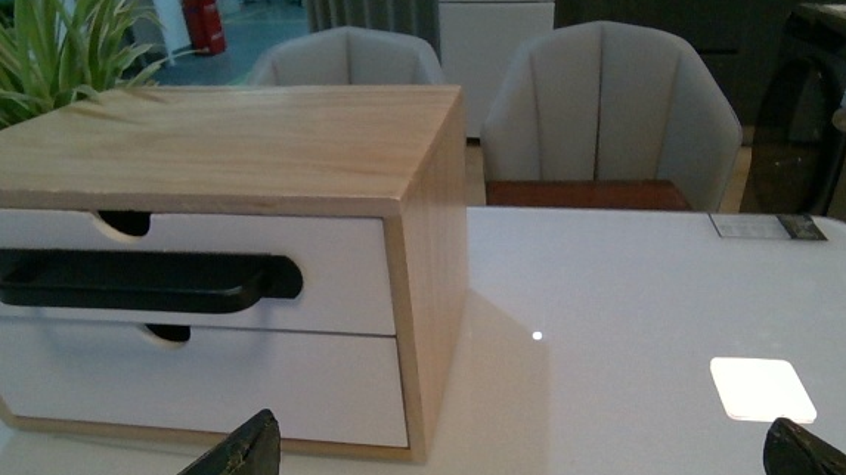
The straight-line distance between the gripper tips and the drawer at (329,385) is three hundred eighteen millimetres.
